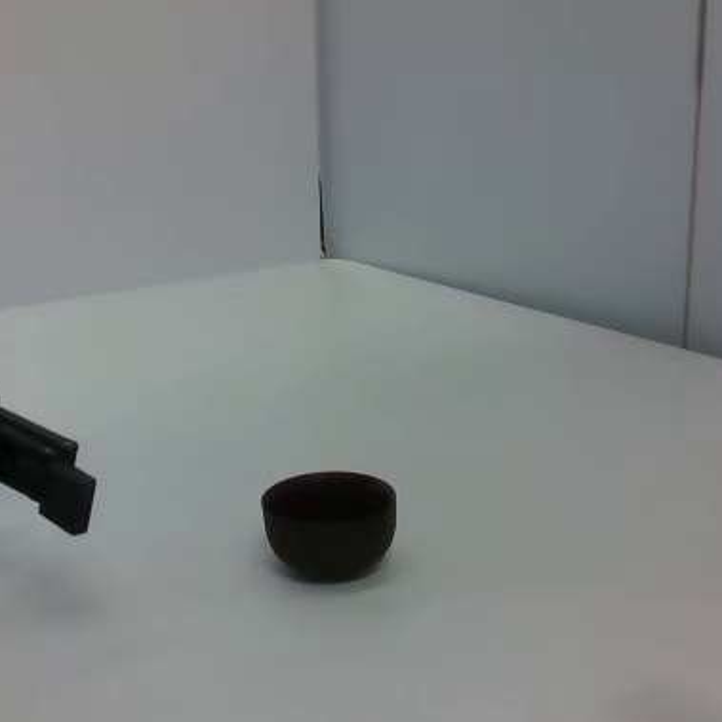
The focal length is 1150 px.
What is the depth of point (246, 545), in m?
0.47
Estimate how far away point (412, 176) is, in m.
0.91
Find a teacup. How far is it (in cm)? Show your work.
Pixel: (328, 522)
Endpoints: (265, 526), (395, 526)
Size in the image = 395 − 265 = 130 px
True size ≈ 4.8 cm
Depth = focal length × true size / size in the image = 1150 × 4.8 / 130 = 42.5 cm
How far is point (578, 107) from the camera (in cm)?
75.1
